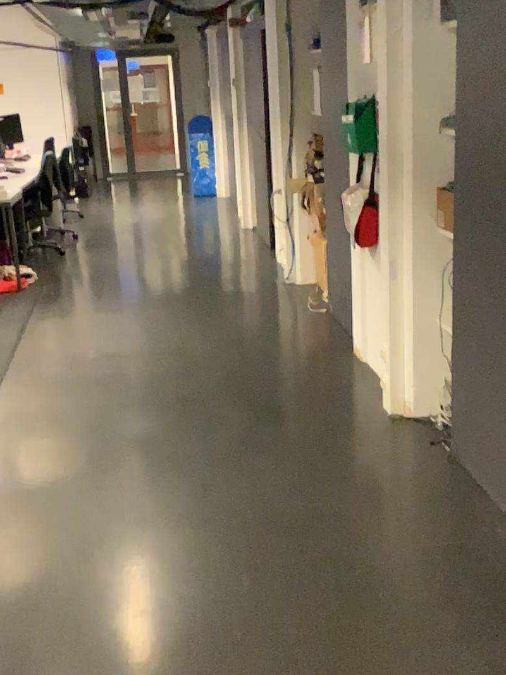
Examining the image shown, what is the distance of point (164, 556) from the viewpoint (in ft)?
10.9

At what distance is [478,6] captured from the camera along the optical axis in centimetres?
339

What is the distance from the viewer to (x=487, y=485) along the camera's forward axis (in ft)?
12.0

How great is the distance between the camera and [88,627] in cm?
289

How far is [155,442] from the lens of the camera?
433 cm

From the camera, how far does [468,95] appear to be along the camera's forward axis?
3543mm

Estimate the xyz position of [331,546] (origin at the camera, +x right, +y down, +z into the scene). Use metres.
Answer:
(0.26, 0.70, 3.32)

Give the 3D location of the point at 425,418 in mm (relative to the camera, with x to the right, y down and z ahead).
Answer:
(750, 354, 4357)

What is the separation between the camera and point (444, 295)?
414 centimetres

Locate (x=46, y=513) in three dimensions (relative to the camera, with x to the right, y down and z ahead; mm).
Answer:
(-765, 653, 3693)

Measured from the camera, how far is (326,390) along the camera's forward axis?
4860mm

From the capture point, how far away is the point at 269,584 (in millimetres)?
3089
